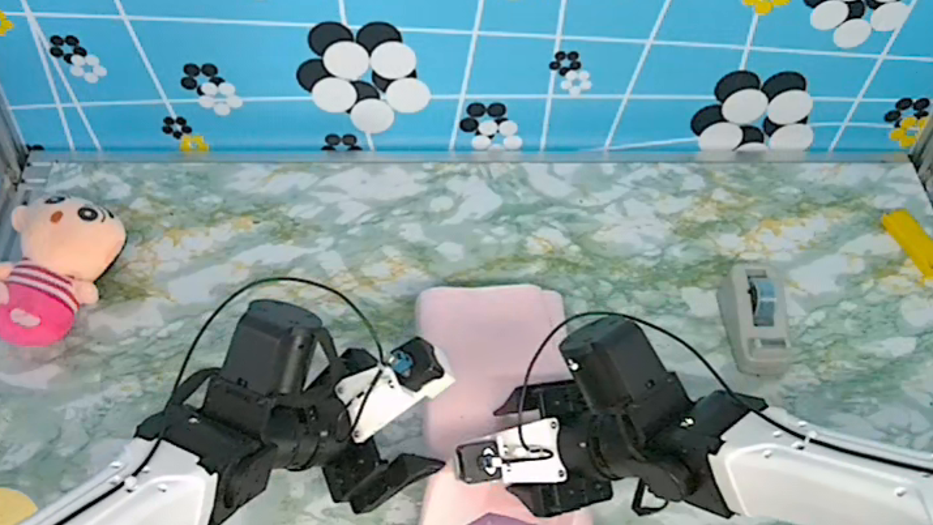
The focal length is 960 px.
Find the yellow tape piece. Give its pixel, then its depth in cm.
(925, 252), 111.8 cm
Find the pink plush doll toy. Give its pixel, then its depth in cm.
(65, 246), 105.6 cm
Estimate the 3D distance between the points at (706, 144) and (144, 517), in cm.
92.9
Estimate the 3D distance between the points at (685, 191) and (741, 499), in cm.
62.3
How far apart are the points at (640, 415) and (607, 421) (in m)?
0.06
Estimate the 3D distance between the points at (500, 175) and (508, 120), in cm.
7.6
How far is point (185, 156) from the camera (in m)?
1.28
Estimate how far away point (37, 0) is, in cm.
109.1
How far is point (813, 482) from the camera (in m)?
0.58
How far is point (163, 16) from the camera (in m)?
1.11
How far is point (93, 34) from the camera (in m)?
1.13
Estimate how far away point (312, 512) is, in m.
0.93
